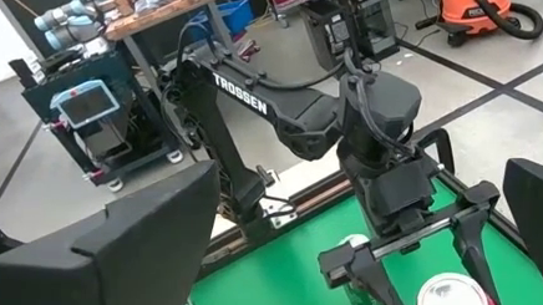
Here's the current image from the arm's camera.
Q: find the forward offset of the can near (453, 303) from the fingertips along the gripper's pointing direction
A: 15.3 cm
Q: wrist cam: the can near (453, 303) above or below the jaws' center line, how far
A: down 20.9 cm
